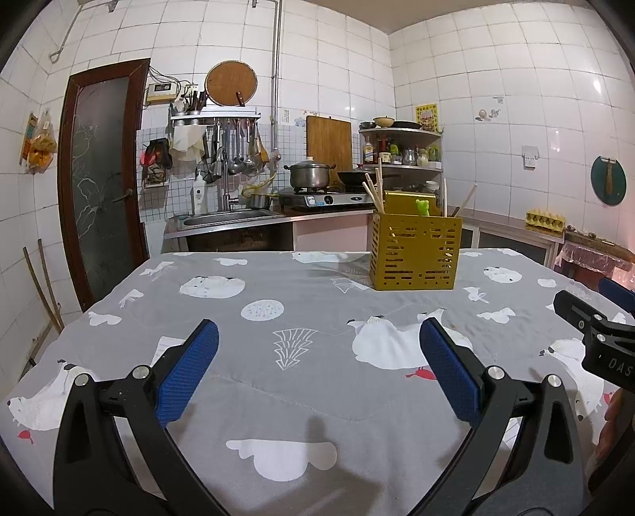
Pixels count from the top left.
> How far from the camera would you say the spot at pixel (152,135) is?
(A) 0.67 meters (B) 1.14 meters
(B) 1.14 meters
> distance camera the spot at pixel (153,204)
(A) 0.72 meters (B) 1.27 meters (C) 2.24 meters
(B) 1.27 meters
> Depth-wise, which is further back, the spot at pixel (359,153) or the spot at pixel (272,51)?
(A) the spot at pixel (359,153) (B) the spot at pixel (272,51)
(A) the spot at pixel (359,153)
> depth from camera for the spot at pixel (336,143)
(A) 3.32 meters (B) 1.84 meters
(B) 1.84 meters
> Tell me the distance from the viewpoint to the spot at pixel (314,101).
(A) 1.68 meters (B) 0.40 meters (C) 1.04 meters (D) 0.65 meters
(A) 1.68 meters
> How far from the camera would you say the spot at pixel (510,215) is?
(A) 2.09 meters (B) 3.03 meters (C) 1.00 meters (D) 1.45 meters
(D) 1.45 meters
